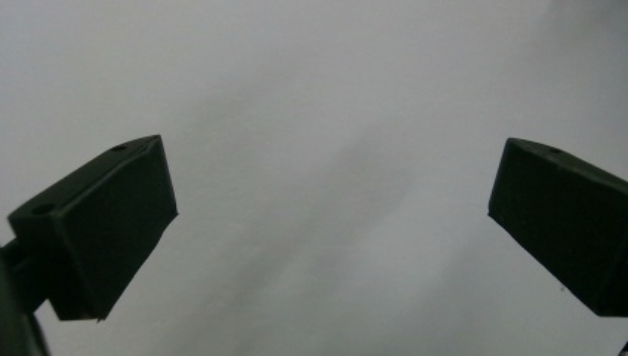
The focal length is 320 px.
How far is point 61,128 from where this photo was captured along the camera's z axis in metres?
0.183

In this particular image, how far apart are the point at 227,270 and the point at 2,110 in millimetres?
164

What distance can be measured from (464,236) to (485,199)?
0.084ft

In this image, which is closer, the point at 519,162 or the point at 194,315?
the point at 519,162

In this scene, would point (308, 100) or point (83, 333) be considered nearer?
point (83, 333)

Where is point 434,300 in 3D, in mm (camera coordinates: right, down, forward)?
(59, 60, 157)

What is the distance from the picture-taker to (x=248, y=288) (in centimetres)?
15.6

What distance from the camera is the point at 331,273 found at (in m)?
0.160

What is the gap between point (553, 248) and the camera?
0.243 feet

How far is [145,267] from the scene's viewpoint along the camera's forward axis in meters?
0.158

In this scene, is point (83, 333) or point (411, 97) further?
point (411, 97)

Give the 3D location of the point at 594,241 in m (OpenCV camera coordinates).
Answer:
(0.057, 0.013, 0.064)

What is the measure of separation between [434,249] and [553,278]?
61mm

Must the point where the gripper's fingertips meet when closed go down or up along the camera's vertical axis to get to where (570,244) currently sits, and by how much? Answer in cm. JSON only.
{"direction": "down", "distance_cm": 1.9}

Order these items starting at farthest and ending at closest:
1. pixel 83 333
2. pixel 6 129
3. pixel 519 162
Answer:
1. pixel 6 129
2. pixel 83 333
3. pixel 519 162

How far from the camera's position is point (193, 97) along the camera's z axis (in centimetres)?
19.3

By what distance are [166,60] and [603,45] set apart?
11.56 inches

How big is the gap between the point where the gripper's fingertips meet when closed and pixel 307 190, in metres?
0.069

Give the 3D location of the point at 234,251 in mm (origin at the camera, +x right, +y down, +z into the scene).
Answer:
(-40, 37, 162)

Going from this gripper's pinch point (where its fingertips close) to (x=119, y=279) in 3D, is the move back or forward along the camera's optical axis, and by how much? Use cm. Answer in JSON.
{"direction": "back", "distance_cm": 4.2}

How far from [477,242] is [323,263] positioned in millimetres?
82

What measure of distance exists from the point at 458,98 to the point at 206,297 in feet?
0.601

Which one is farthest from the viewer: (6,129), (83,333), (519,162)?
(6,129)

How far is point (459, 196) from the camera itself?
177 mm

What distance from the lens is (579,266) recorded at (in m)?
0.068

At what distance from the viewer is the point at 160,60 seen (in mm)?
202

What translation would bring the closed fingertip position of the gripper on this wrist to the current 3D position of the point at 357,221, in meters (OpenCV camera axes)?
(0.018, 0.028, 0.062)
